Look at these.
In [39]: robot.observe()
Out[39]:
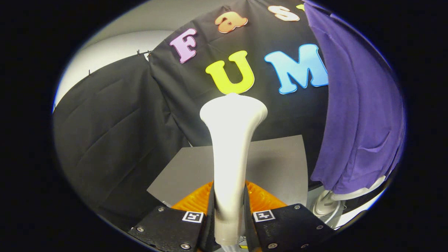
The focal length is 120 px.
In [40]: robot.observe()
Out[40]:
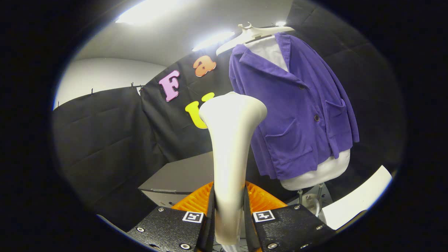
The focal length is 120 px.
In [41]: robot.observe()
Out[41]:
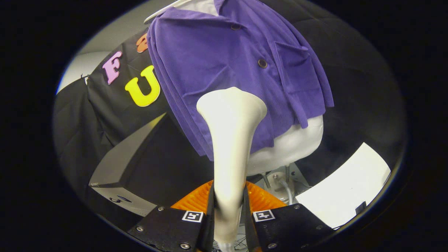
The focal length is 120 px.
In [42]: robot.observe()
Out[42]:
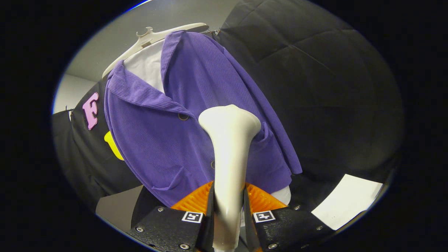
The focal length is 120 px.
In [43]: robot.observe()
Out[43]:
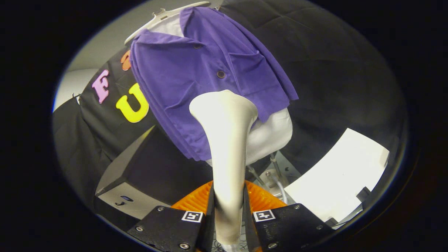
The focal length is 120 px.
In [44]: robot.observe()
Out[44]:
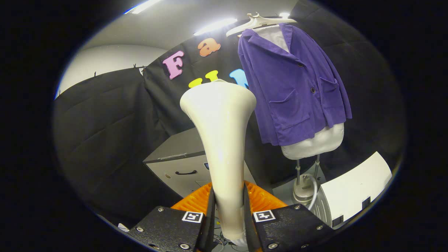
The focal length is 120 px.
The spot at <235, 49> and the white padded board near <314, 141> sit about 101.3cm from each other.
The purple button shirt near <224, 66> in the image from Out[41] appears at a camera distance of 21.8cm.
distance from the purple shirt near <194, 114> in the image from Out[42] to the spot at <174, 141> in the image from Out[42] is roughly 7.4cm
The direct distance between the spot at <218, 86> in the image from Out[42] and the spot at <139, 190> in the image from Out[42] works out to 44.5cm.
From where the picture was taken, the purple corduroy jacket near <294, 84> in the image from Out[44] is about 38.9cm away.
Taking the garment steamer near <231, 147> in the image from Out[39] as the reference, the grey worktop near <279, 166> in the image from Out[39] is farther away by 12.1cm.
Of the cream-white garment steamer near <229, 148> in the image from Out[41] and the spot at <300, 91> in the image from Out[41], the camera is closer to the cream-white garment steamer near <229, 148> in the image from Out[41].
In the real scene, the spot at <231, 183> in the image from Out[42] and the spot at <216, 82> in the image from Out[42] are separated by 19.6cm, point to point.
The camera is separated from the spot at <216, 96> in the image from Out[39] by 83.0cm.
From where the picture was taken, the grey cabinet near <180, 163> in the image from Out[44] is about 35.0cm away.
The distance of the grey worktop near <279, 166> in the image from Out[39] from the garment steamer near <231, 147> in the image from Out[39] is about 18.8cm.
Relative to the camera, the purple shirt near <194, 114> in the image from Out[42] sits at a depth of 22.1cm.
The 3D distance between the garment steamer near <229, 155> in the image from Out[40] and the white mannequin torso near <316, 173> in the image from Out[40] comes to 44.9cm.
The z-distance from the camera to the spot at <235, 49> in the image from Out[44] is 87.4cm.
